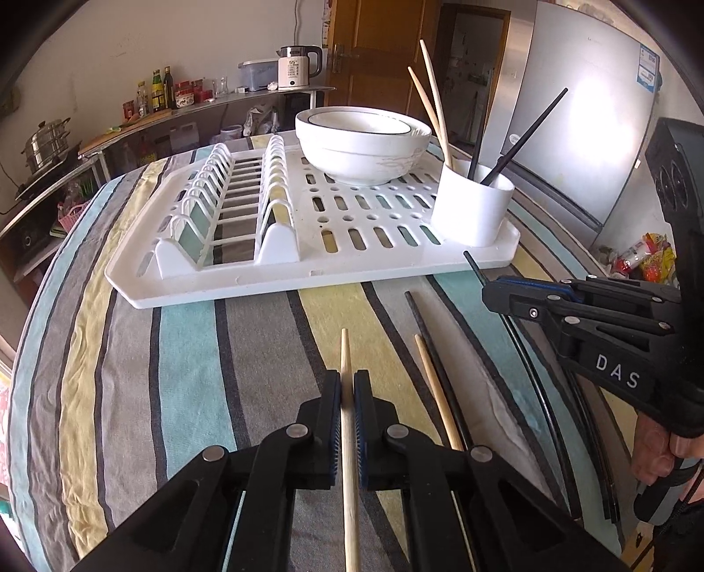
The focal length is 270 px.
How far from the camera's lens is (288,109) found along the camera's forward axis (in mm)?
1262

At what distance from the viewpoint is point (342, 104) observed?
1191 millimetres

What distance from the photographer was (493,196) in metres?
0.181

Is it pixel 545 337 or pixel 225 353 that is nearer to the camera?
pixel 225 353

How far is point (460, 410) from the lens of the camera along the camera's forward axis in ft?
0.453

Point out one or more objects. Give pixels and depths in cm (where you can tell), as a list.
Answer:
- wooden chopstick [346, 357]
- fridge [581, 132]
- white dish rack [228, 281]: 16.8 cm
- striped tablecloth [197, 373]: 13.9 cm

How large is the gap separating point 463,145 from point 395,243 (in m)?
3.702

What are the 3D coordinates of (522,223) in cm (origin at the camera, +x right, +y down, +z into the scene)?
(23.2, -11.3, 29.6)

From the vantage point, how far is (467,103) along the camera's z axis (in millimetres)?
2643

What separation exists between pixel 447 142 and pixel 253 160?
0.878 feet

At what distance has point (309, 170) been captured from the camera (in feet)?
1.010

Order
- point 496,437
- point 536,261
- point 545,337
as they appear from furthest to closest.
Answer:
point 536,261 > point 545,337 > point 496,437

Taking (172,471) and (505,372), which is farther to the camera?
(505,372)

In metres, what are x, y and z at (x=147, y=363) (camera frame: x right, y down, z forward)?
(-0.130, 0.036, 0.137)

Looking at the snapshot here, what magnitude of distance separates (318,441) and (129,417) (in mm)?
130

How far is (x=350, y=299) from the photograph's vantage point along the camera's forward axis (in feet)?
0.606

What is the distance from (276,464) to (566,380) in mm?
210

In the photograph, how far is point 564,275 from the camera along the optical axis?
0.239m
